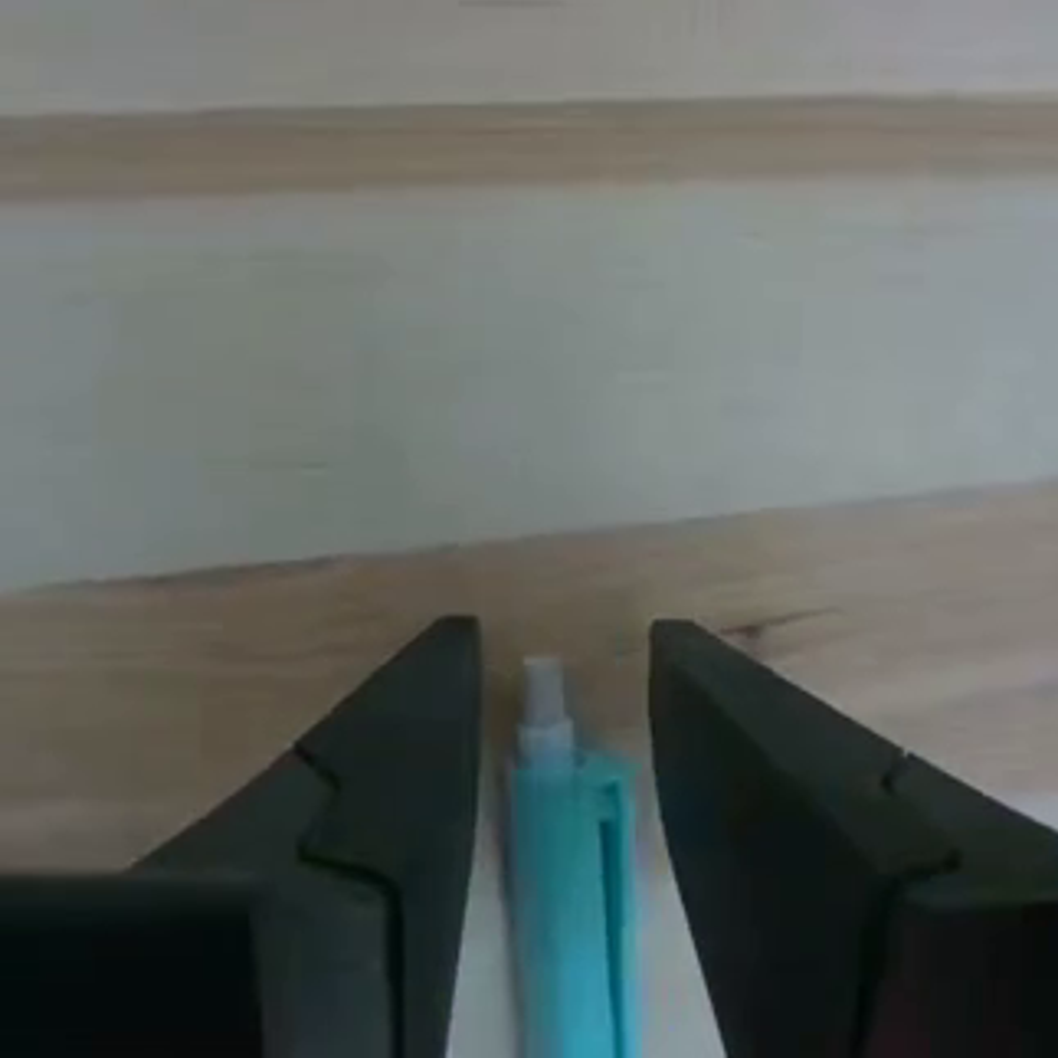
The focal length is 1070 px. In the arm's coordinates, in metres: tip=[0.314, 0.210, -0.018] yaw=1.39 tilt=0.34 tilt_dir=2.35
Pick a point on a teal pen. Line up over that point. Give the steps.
Teal pen: at (555, 843)
Spot straight below the gripper: (562, 653)
Gap right in the picture ≈ -0.002 m
Gap up in the picture ≈ -0.018 m
Picture right, in the arm's axes = (cos(yaw), sin(yaw)) = (cos(1.39), sin(1.39)) = (0.180, 0.984)
Picture up, in the arm's axes = (-sin(yaw), cos(yaw)) = (-0.984, 0.180)
Move = gap right × picture right + gap up × picture up = -0.002 × (0.180, 0.984) + (-0.018) × (-0.984, 0.180) = (0.017, -0.005) m
Target = tip + move = (0.314, 0.210) + (0.017, -0.005) = (0.331, 0.205) m
Distance to move = √(0.017² + (-0.005)²) = 0.018 m
Lined up already (within 0.02 m)? 0.018 < 0.02, so yes
